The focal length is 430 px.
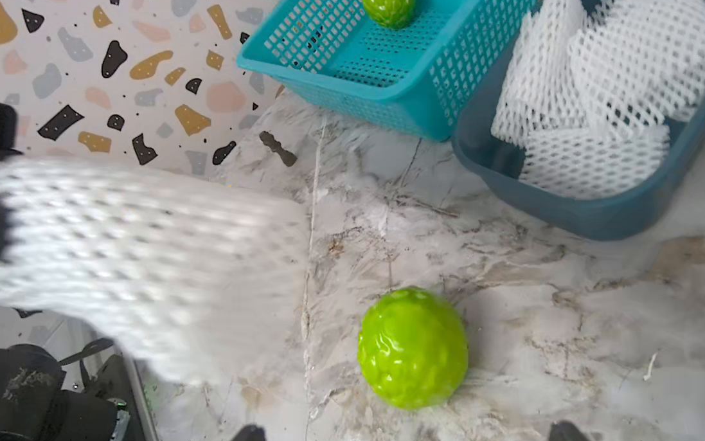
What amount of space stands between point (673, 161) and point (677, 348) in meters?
0.101

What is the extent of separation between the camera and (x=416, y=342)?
26.5cm

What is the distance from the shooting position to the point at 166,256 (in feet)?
0.417

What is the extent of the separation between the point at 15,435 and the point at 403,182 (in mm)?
384

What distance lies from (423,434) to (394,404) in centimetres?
3.9

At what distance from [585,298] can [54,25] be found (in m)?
0.701

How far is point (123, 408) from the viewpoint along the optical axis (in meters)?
0.499

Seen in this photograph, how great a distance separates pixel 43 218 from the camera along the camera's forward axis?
0.462ft

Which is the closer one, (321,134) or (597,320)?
(597,320)

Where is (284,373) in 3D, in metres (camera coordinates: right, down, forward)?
(-0.057, 0.126, 0.405)

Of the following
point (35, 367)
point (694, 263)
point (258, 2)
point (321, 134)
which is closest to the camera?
point (694, 263)

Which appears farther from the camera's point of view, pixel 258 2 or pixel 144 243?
pixel 258 2

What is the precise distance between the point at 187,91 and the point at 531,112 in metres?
0.570

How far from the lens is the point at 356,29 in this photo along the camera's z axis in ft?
2.109

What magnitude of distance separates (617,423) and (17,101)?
74.8cm

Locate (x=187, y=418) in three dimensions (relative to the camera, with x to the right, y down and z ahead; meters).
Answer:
(-0.155, 0.178, 0.452)

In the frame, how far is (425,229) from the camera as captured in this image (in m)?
0.388

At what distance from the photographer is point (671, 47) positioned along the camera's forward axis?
24.0 cm

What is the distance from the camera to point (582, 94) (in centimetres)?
29.1

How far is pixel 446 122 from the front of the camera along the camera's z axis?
40.3cm

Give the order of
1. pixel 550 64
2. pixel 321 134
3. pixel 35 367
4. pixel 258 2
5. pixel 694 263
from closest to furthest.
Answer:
pixel 694 263, pixel 550 64, pixel 35 367, pixel 321 134, pixel 258 2

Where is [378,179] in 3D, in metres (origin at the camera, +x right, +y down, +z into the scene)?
(0.031, -0.041, 0.459)
